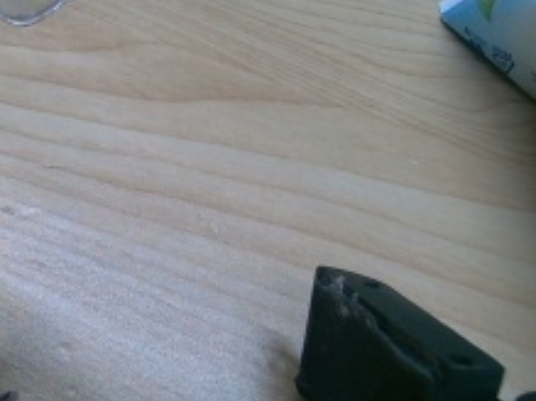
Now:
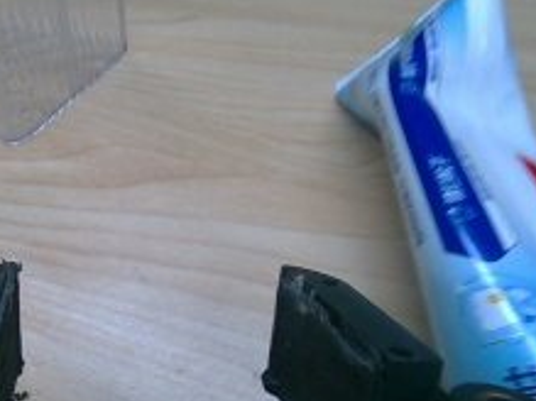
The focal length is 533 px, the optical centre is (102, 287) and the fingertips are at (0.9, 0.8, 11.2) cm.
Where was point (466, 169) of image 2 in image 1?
out of view
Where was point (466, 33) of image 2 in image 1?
out of view
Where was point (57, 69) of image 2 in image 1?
out of view
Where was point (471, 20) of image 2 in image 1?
out of view
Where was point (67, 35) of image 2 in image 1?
out of view
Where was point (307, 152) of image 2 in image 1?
[411, 86]
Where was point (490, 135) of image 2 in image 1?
out of view
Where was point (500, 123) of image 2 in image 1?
out of view
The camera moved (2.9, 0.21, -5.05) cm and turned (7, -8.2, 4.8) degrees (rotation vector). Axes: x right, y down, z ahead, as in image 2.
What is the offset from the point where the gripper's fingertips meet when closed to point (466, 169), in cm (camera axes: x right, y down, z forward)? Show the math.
Match in image 1: out of view, so can't triangulate
Depth by eye ≈ 12.7 cm
Right of the camera = (x - centre x) · depth / focal length = (466 - 102) · 12.7 / 533 = 8.7 cm
Down from the camera = (y - centre y) · depth / focal length = (169 - 287) · 12.7 / 533 = -2.8 cm
Offset = (right, down, depth) - fingertips = (8.7, -2.8, 12.7) - (0.9, 0.8, 11.2) = (7.8, -3.6, 1.5) cm
Between the fingers? no
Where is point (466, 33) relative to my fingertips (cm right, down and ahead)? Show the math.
Match in image 1: out of view, so can't triangulate
Depth by eye ≈ 15.2 cm
Right of the camera ≈ 10.5 cm
Down from the camera ≈ -7.4 cm
Offset = (right, down, depth) - fingertips = (10.5, -7.4, 15.2) - (0.9, 0.8, 11.2) = (9.6, -8.2, 4.0) cm
Between the fingers? no
